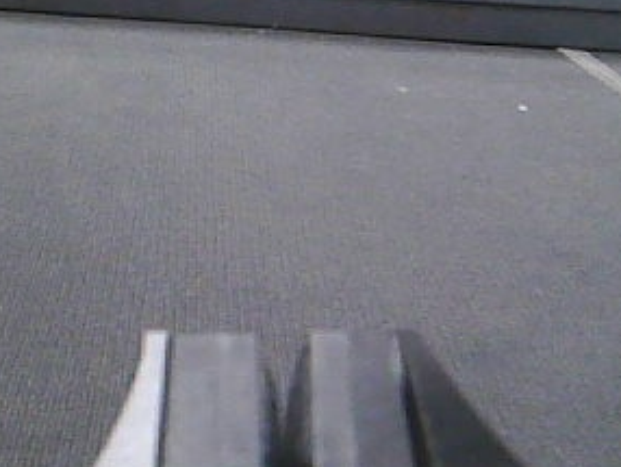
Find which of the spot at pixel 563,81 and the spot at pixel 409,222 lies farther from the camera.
The spot at pixel 563,81, it's more distant.

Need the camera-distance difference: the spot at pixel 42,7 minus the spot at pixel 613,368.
It's 48.0 centimetres farther away.

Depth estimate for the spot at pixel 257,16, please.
That's 99.0 centimetres.

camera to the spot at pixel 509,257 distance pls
It's 57.9 centimetres away.

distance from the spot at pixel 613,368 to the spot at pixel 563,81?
Somewhere around 48.0 centimetres.

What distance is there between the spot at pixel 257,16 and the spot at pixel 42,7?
It comes to 19.9 centimetres.

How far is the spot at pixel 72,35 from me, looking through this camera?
The spot at pixel 72,35 sits about 90.9 centimetres away.

